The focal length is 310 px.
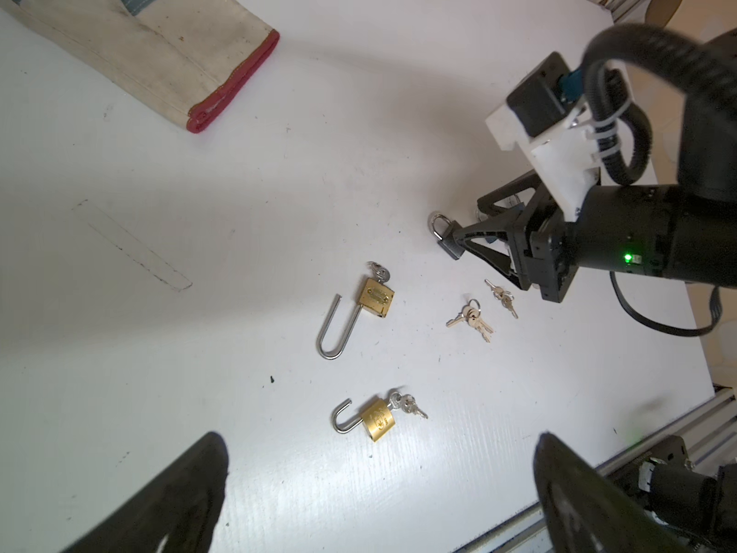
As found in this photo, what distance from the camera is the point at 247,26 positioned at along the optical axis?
29.1 centimetres

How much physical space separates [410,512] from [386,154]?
0.329 m

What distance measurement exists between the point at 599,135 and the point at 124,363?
33.7cm

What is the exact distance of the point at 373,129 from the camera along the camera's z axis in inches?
13.20

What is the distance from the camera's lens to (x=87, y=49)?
0.239 m

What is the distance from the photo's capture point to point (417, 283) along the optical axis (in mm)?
321

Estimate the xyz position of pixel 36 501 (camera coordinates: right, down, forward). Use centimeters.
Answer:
(-20.2, 12.8, 19.7)

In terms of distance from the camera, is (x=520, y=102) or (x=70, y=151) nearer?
(x=520, y=102)

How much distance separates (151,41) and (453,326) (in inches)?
14.05

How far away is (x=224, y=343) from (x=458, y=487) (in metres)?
0.253

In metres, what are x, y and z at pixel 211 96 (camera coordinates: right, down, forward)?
(-0.132, -0.142, 0.266)

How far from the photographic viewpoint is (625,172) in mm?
192

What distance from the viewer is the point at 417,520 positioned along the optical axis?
0.910 feet

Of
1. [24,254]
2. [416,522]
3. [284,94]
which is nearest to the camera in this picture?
[24,254]

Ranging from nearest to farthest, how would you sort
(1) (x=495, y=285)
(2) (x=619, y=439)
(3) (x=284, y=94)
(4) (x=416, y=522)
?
(4) (x=416, y=522) < (3) (x=284, y=94) < (1) (x=495, y=285) < (2) (x=619, y=439)

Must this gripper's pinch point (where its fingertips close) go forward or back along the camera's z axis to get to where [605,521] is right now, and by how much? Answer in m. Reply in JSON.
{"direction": "back", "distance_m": 0.032}

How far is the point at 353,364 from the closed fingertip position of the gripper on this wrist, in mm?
190

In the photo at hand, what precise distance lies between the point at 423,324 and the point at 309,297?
11.9 centimetres

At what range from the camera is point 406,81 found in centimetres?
36.5

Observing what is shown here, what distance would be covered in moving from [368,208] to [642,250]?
8.70 inches

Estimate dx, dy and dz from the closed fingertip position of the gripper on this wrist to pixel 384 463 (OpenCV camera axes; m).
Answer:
(0.012, 0.106, 0.182)

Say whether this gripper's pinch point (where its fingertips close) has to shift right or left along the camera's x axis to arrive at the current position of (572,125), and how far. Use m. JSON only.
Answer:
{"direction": "right", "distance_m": 0.120}

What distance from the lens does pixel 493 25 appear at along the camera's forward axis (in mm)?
446

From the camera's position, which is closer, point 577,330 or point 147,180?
point 147,180

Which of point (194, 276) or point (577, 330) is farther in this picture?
point (577, 330)

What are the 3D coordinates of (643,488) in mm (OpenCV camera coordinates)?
(344, 247, 368)

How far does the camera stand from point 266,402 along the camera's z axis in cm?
25.1
